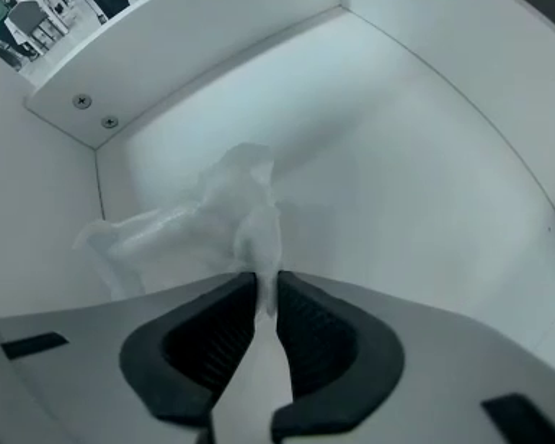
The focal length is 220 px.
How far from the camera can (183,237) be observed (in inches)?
5.05

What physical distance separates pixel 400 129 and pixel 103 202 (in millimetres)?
239

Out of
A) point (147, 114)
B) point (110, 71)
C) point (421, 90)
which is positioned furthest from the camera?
point (147, 114)

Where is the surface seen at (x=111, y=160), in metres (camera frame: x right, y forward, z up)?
(-0.145, 0.156, 0.046)

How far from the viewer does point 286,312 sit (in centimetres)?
10.7

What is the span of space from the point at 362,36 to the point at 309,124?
100 mm

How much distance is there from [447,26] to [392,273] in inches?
6.73

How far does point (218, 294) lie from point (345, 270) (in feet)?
0.249

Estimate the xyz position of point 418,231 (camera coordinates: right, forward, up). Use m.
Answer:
(0.088, 0.127, -0.009)

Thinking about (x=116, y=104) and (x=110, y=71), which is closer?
(x=110, y=71)

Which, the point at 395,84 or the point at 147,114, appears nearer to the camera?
the point at 395,84

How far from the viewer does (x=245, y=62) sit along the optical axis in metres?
0.144

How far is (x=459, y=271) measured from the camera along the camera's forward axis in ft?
0.403

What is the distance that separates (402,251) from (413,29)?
0.165 meters

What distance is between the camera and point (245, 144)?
13.9 cm

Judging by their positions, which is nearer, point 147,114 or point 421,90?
point 421,90

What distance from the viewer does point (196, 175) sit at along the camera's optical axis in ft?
0.477

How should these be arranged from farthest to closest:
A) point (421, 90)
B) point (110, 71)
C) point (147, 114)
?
point (147, 114)
point (421, 90)
point (110, 71)

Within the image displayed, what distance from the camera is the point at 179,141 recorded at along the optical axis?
148 mm

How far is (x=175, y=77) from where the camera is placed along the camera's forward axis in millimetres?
138

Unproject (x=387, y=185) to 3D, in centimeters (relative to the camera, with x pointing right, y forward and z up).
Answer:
(7.0, 13.0, 2.1)

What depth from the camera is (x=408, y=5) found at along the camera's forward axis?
3.73 inches

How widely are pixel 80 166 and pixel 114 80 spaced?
0.079 meters
